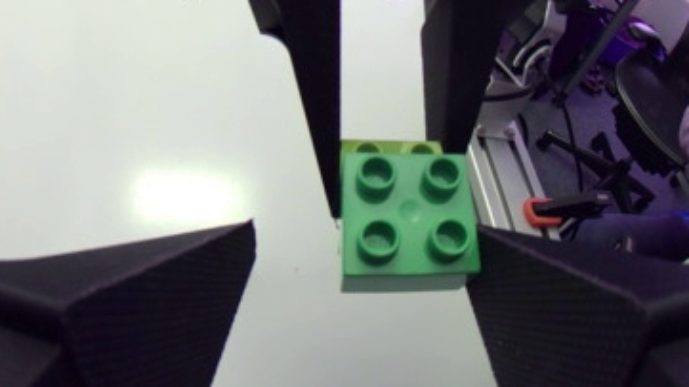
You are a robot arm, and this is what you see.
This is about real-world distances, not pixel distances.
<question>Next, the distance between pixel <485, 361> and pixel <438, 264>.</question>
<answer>The distance of pixel <485, 361> from pixel <438, 264> is about 28.6 cm.</answer>
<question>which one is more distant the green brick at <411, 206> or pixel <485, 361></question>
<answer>Out of the green brick at <411, 206> and pixel <485, 361>, the one further from the camera is pixel <485, 361>.</answer>
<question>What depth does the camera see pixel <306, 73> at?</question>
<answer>Relative to the camera, pixel <306, 73> sits at a depth of 12.4 cm.</answer>
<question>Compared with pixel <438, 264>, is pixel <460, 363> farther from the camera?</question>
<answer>yes</answer>
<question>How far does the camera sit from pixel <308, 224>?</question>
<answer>Seen from the camera, pixel <308, 224> lies at a depth of 36.6 cm.</answer>
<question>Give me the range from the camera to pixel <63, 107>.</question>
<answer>The depth of pixel <63, 107> is 35.1 cm.</answer>
